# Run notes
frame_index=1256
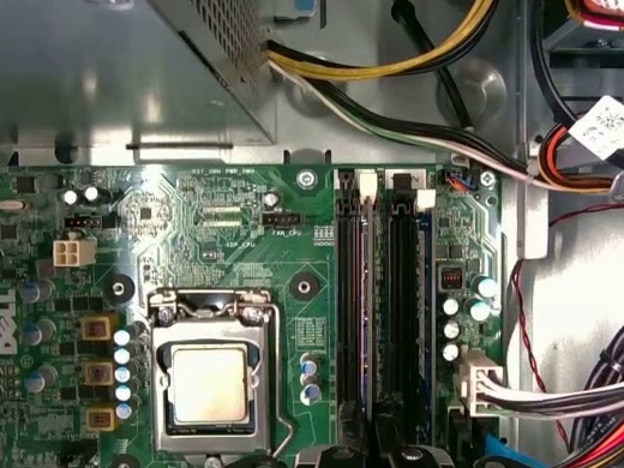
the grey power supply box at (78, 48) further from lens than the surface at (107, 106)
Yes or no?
no
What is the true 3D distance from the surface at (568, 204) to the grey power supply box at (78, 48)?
0.192 m
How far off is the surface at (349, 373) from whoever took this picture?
0.185 m
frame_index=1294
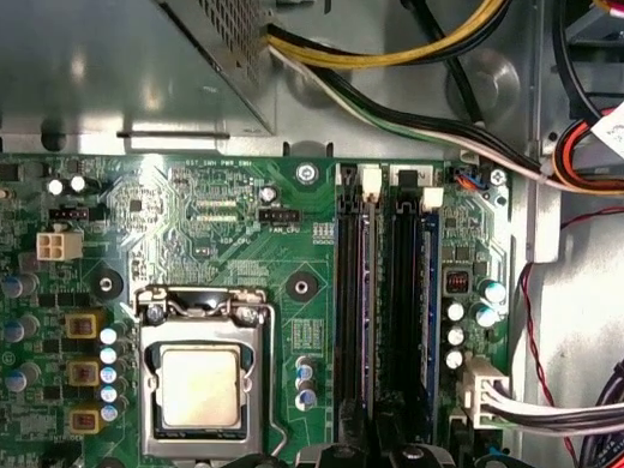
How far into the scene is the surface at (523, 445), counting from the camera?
0.197 m
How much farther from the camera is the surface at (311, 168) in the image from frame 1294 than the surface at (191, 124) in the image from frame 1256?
0.026 m
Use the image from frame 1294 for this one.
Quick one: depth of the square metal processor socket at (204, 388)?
0.182 m
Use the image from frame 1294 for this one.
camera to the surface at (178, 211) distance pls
0.185 m
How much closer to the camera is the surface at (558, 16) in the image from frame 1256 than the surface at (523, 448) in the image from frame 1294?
0.029 m
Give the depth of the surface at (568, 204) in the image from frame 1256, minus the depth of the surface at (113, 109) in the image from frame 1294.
0.058 m
